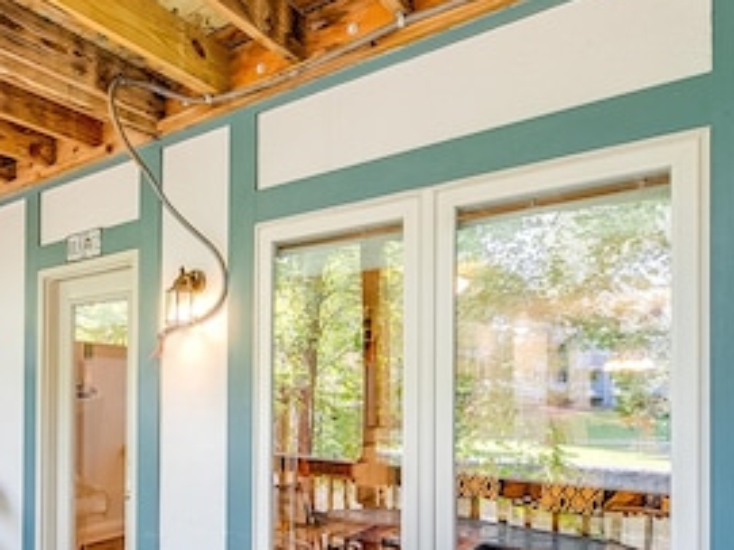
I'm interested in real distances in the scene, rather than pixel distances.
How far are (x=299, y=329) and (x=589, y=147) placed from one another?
1172 mm

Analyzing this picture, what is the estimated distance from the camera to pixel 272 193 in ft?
9.02

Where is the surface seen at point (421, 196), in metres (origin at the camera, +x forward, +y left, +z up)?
(2.45, -0.15, 0.25)

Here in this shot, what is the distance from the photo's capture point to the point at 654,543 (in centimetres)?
207

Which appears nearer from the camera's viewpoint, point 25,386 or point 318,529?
point 318,529

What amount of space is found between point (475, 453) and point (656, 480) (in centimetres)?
50

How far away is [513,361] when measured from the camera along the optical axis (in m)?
2.31

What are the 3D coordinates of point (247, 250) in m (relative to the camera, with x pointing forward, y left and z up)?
(2.78, 0.53, 0.10)

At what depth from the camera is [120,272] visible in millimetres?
3344

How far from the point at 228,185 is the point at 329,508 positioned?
145 centimetres

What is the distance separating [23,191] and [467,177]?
2.75 metres

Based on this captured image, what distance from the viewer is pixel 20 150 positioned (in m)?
3.28

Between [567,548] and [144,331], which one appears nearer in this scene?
[567,548]

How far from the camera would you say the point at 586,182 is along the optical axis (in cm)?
227

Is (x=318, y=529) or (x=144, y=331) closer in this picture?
(x=318, y=529)

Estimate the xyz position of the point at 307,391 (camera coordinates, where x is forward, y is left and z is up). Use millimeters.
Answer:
(2666, 265, -489)

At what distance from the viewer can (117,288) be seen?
3356 millimetres

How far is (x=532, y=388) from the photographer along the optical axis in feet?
7.47

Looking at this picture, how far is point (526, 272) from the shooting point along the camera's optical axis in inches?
91.8

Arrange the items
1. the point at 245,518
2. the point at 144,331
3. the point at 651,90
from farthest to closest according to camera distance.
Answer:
the point at 144,331
the point at 245,518
the point at 651,90

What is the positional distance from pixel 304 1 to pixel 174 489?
213cm

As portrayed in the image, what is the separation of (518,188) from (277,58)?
3.78 ft

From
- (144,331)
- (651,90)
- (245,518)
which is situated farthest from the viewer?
(144,331)
